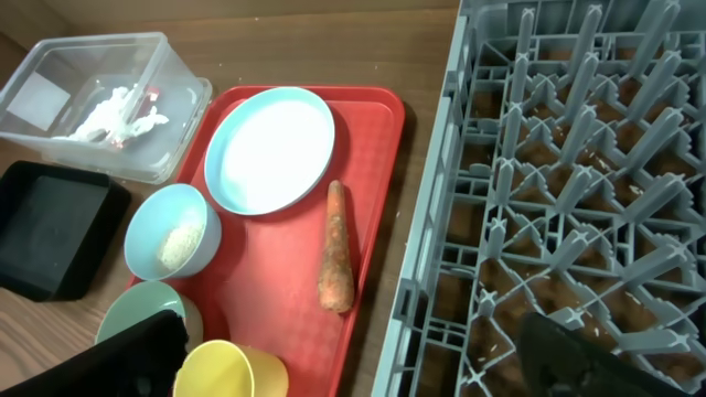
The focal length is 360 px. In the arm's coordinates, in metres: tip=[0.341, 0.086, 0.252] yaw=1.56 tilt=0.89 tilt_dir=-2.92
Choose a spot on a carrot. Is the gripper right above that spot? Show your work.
Carrot: pixel (337, 290)
Spot straight below the gripper: (430, 352)
Error right in the picture: about -0.080 m
Error up in the picture: about 0.053 m
Picture right, in the arm's axes = (cos(yaw), sin(yaw)) = (cos(1.56), sin(1.56)) = (0.011, 1.000)
Picture up, in the arm's axes = (-sin(yaw), cos(yaw)) = (-1.000, 0.011)
Move = error right * picture right + error up * picture up = -0.080 * (0.011, 1.000) + 0.053 * (-1.000, 0.011) = (-0.054, -0.079) m
Target = tip + move = (0.341, 0.086) + (-0.054, -0.079) = (0.287, 0.007) m
Distance to move = sqrt((-0.054)^2 + (-0.079)^2) = 0.096 m
Lined up (within 0.02 m)? 0.096 >= 0.02, so no
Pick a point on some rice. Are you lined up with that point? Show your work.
Rice: pixel (178, 248)
Spot straight below the gripper: (430, 352)
Error right in the picture: about -0.304 m
Error up in the picture: about 0.121 m
Picture right, in the arm's axes = (cos(yaw), sin(yaw)) = (cos(1.56), sin(1.56)) = (0.011, 1.000)
Picture up, in the arm's axes = (-sin(yaw), cos(yaw)) = (-1.000, 0.011)
Move = error right * picture right + error up * picture up = -0.304 * (0.011, 1.000) + 0.121 * (-1.000, 0.011) = (-0.124, -0.303) m
Target = tip + move = (0.341, 0.086) + (-0.124, -0.303) = (0.217, -0.217) m
Distance to move = sqrt((-0.124)^2 + (-0.303)^2) = 0.327 m
Lined up (within 0.02 m)? 0.327 >= 0.02, so no
